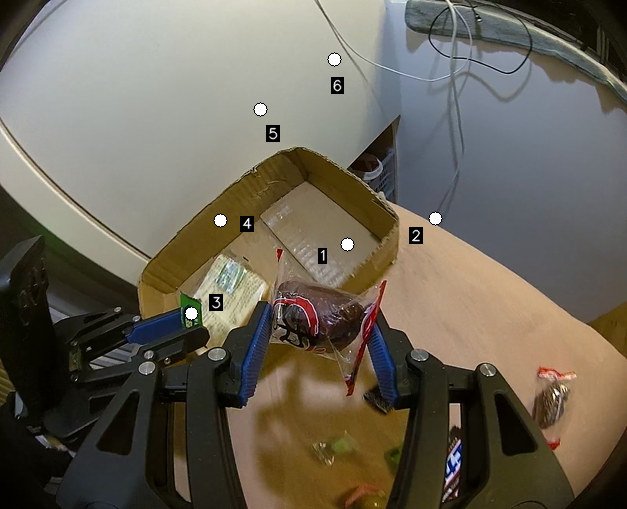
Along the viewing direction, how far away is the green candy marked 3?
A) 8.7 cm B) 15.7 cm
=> B)
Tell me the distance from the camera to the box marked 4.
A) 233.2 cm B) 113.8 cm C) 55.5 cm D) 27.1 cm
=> D)
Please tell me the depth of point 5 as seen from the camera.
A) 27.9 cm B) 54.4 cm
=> A)
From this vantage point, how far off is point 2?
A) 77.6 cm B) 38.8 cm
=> A)
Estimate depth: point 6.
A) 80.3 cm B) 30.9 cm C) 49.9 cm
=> B)
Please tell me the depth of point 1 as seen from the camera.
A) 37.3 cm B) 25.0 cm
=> B)
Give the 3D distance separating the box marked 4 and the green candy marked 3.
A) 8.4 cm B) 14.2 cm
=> B)
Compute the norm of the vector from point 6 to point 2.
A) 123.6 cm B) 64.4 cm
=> B)
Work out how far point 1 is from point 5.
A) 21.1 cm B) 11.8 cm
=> A)
